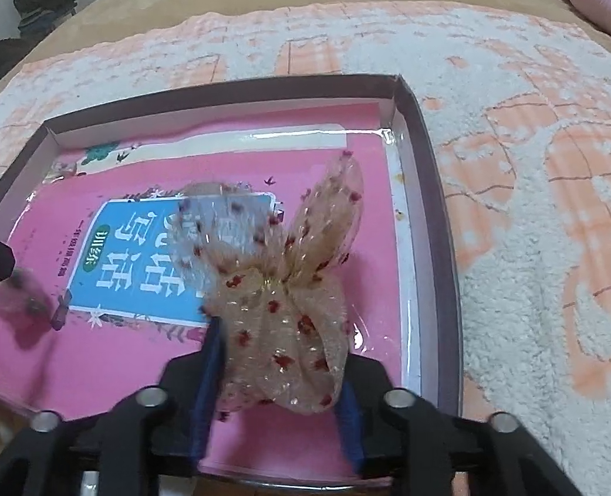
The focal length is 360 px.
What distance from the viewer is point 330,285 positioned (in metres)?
0.12

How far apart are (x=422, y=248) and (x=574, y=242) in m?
0.10

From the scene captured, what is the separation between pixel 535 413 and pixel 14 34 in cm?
259.5

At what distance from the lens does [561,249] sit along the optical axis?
6.49 inches

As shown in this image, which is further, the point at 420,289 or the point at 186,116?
the point at 186,116

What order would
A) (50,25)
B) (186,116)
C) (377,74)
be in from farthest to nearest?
(50,25), (186,116), (377,74)

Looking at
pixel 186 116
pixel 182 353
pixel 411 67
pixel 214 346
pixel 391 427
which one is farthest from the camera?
pixel 411 67

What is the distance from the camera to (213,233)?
13.0 cm

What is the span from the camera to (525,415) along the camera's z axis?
12.1 centimetres

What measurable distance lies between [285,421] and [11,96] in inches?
25.97

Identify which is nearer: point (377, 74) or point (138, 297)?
point (138, 297)

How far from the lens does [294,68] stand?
29.4 cm

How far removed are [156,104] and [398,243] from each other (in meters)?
0.20

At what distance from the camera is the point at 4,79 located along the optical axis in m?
0.58

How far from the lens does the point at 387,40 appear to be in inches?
12.52

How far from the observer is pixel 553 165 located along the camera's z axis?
201 millimetres

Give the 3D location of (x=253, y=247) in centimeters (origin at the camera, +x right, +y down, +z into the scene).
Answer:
(-1.8, 0.0, 12.8)

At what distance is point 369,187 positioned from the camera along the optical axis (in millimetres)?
207

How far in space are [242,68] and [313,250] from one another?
0.26m

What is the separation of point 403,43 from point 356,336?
30.2 centimetres

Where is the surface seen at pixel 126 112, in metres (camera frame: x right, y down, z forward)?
(-0.141, -0.108, 0.247)

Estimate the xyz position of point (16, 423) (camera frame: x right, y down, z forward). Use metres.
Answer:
(-0.156, 0.099, 0.133)

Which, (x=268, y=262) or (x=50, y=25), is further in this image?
(x=50, y=25)
